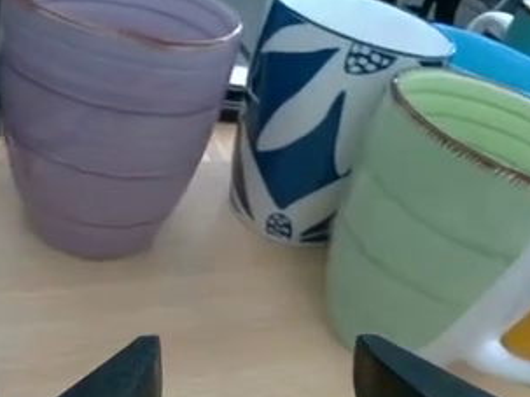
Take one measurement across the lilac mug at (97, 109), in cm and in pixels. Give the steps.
Physical size ≈ 8.9 cm
Endpoints: (1, 93), (213, 129)
Size in the image = √((213 - 1)² + (129 - 93)²) = 215 px
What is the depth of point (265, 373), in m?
0.231
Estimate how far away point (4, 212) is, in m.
0.262
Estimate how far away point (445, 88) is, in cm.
22.8
